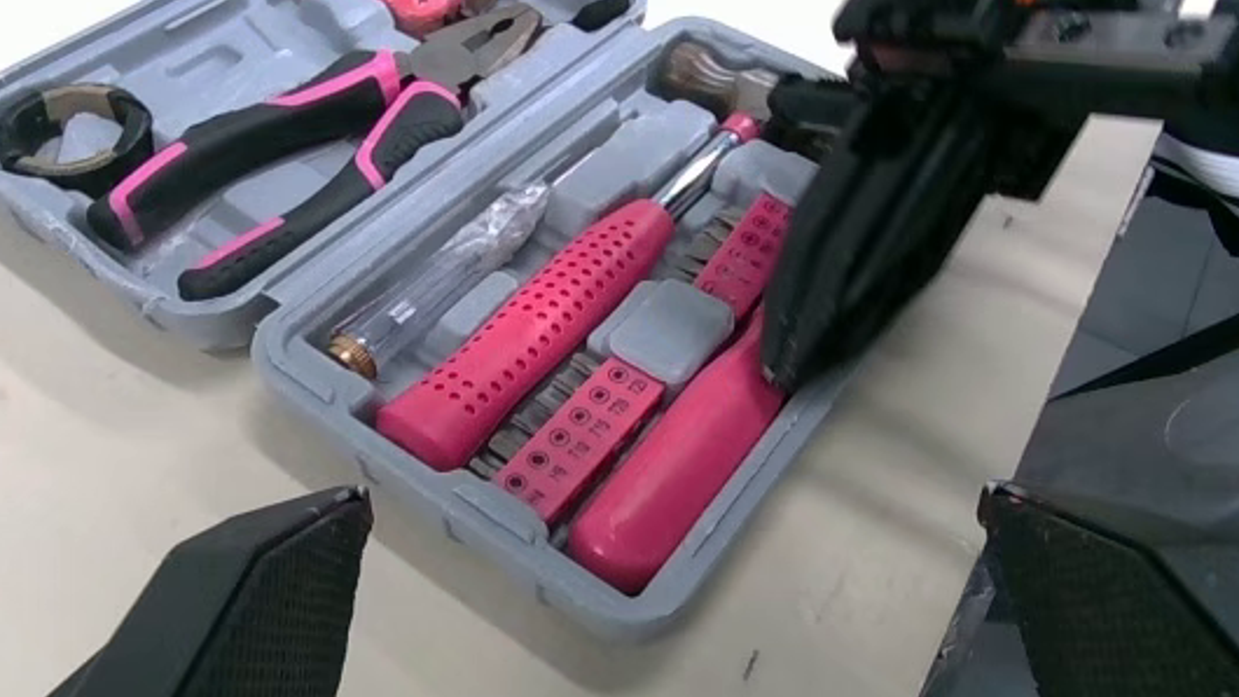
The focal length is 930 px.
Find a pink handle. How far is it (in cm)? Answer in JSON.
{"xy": [669, 450], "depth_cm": 20.3}
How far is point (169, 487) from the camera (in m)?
0.213
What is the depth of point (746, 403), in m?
0.209
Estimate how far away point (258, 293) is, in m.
0.223
